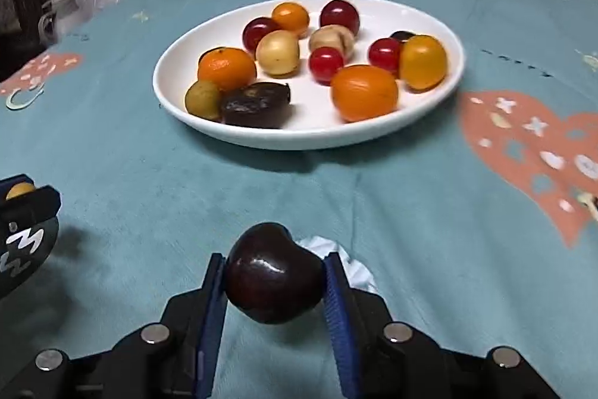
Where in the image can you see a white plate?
188,117
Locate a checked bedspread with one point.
Can't see any checked bedspread.
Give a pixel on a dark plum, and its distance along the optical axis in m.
274,281, 0.103 m
